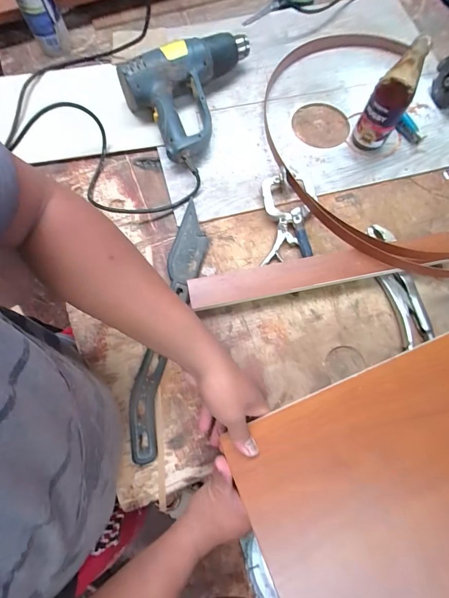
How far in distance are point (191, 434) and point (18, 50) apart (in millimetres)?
844

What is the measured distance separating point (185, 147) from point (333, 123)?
0.986 feet

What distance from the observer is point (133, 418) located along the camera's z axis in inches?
16.26

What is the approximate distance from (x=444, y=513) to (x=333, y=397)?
159 mm

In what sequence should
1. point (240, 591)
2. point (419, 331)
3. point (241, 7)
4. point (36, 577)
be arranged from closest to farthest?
point (36, 577)
point (419, 331)
point (241, 7)
point (240, 591)

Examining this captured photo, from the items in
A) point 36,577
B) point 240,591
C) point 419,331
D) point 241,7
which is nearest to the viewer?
point 36,577

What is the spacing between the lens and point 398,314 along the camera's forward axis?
0.47m

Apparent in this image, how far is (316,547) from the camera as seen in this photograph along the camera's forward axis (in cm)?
31.8

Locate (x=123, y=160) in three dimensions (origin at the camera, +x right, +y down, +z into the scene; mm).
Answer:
(-188, -257, 563)

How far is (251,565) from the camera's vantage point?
0.63 m

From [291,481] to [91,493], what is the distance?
0.21m

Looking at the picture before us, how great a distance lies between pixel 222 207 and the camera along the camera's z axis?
530 mm

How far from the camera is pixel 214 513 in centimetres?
34.6

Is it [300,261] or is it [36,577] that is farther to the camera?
[300,261]

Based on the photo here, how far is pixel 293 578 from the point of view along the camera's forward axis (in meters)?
0.31

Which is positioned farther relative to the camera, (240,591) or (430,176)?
(240,591)

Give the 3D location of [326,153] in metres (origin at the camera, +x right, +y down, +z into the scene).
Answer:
(0.189, -0.271, 0.563)

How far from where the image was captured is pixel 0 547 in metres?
0.19

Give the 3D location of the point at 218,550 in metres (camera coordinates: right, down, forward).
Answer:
(-0.024, 0.921, 1.109)

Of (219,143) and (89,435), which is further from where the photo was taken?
(219,143)

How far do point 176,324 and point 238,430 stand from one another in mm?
136

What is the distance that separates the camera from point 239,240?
515mm

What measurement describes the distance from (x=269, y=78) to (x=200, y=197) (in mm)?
304
